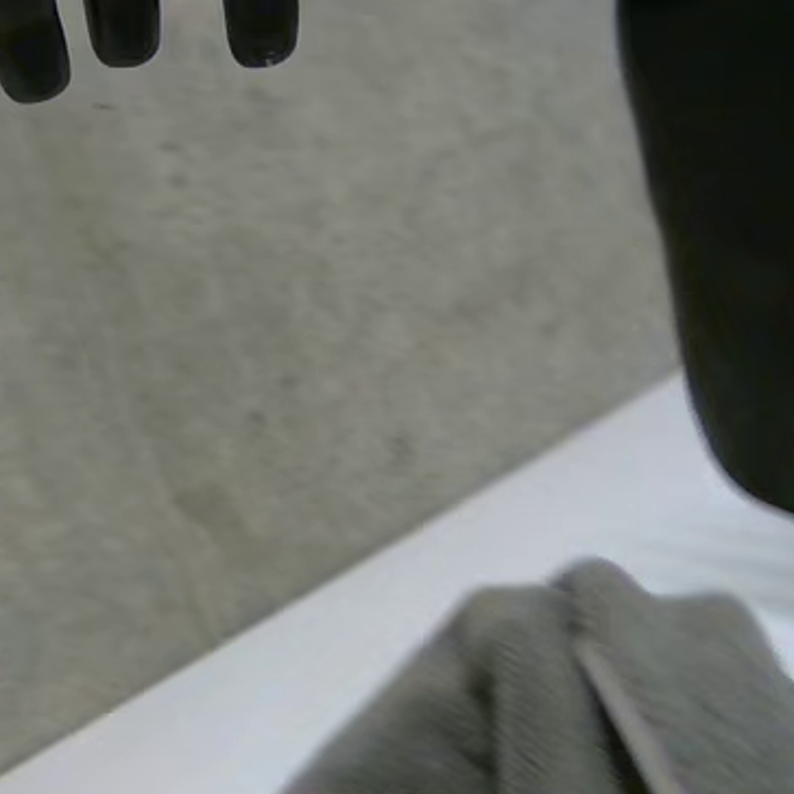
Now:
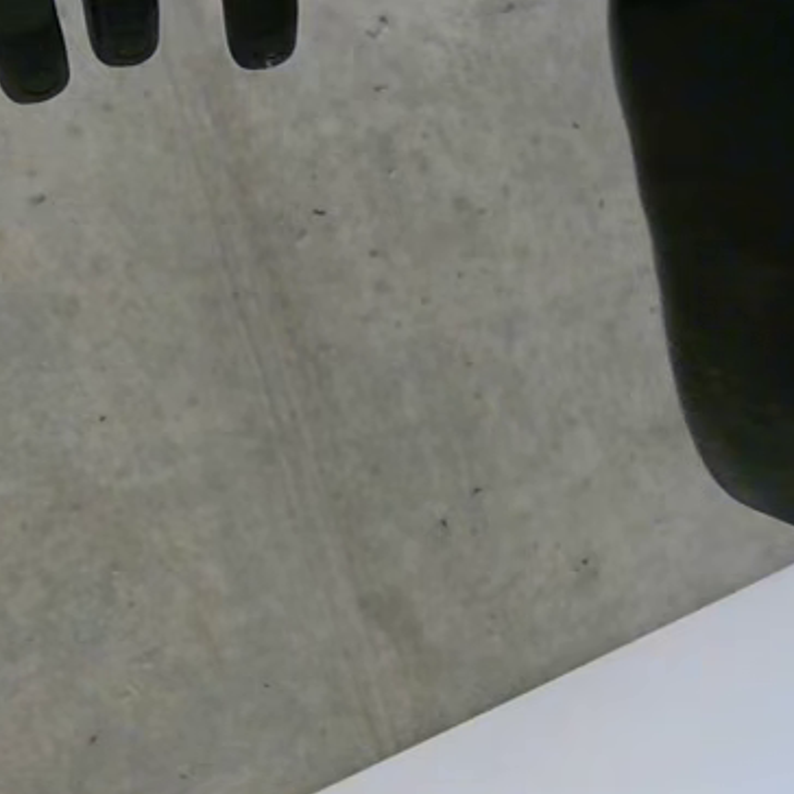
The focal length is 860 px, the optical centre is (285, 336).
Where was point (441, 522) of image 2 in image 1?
[255, 415]
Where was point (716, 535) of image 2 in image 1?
[521, 405]
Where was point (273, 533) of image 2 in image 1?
[82, 441]
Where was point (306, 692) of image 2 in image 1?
[129, 595]
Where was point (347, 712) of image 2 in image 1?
[173, 609]
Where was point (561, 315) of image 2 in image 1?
[363, 202]
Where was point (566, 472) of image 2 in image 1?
[375, 356]
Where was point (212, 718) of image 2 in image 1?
[33, 632]
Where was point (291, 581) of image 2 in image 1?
[104, 487]
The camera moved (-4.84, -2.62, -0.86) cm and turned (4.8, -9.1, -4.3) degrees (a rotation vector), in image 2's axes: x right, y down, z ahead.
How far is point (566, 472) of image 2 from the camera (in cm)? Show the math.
Same point in image 1: (375, 356)
Lens distortion: small
Without the rotation = (375, 356) rotated by (-4.8, 9.1, 4.3) degrees = (513, 442)
Disparity in x = 513 - 566 = -53 px
Pixels from centre = 513 - 285 = 228 px
Depth = (focal length * move right - pixels from centre * move ahead) / disparity = (860 * (-4.84) - 228 * (-0.86)) / (-53) = (-4162.4 - (-196.08)) / (-53) = -3966.32 / (-53) = 74.8 cm
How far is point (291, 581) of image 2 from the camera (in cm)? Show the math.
Same point in image 1: (104, 487)
Lens distortion: small
Without the rotation = (104, 487) rotated by (-4.8, 9.1, 4.3) degrees = (228, 550)
Disparity in x = 228 - 291 = -63 px
Pixels from centre = 228 - 285 = -57 px
Depth = (focal length * move right - pixels from centre * move ahead) / disparity = (860 * (-4.84) - (-57) * (-0.86)) / (-63) = (-4162.4 - 49.02) / (-63) = -4211.42 / (-63) = 66.8 cm
